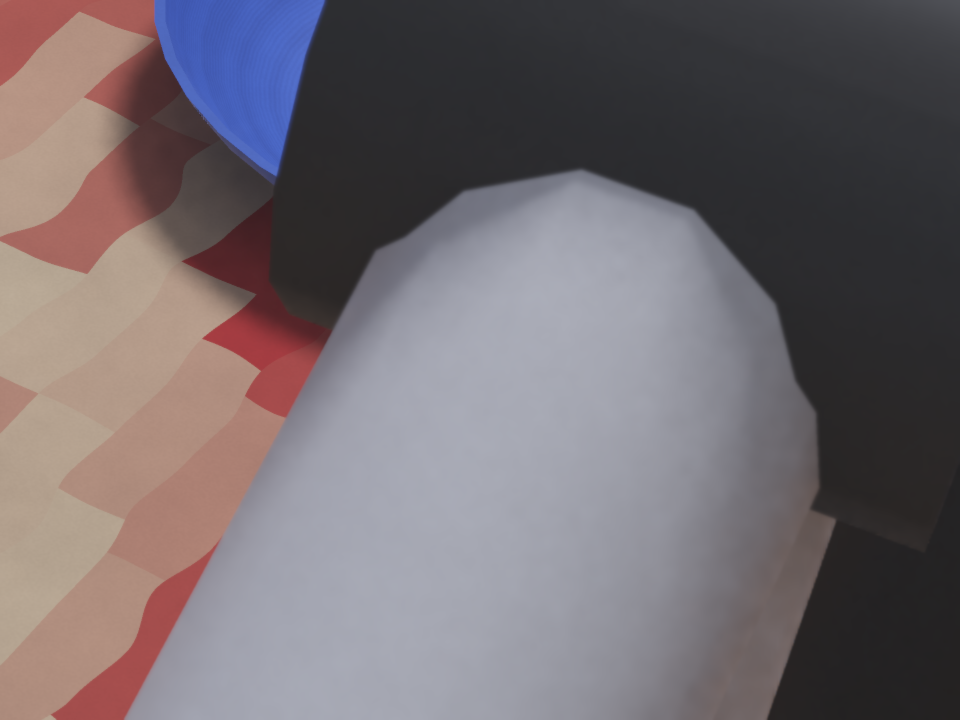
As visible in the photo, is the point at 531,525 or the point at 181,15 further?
the point at 181,15

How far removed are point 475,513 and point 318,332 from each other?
20.38 inches

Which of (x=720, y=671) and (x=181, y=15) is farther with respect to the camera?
(x=181, y=15)

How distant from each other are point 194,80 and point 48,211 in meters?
0.052

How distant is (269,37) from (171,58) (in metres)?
0.062

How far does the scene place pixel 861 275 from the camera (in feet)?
1.031

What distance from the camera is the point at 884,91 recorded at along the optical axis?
1.028ft

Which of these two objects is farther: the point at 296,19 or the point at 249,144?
the point at 296,19

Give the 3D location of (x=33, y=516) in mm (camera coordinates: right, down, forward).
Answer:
(-106, 37, 754)

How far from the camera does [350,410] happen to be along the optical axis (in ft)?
1.028

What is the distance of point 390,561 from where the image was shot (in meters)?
0.302

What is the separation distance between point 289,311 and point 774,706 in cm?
18.4

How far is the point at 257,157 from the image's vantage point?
2.660ft

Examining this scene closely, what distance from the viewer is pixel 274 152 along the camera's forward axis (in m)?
0.853

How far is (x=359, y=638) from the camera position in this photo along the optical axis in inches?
11.75

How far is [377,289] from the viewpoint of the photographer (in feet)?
1.067

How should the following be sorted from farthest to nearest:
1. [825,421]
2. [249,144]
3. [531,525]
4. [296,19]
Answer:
[296,19], [249,144], [825,421], [531,525]

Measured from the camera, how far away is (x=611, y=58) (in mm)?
317

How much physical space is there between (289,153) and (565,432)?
0.147 feet

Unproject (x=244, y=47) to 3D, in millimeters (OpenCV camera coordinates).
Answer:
(-65, -87, 883)

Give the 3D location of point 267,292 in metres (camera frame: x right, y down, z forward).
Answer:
(-0.055, -0.018, 0.827)

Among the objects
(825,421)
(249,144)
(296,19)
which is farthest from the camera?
(296,19)

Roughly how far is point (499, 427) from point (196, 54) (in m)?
0.565
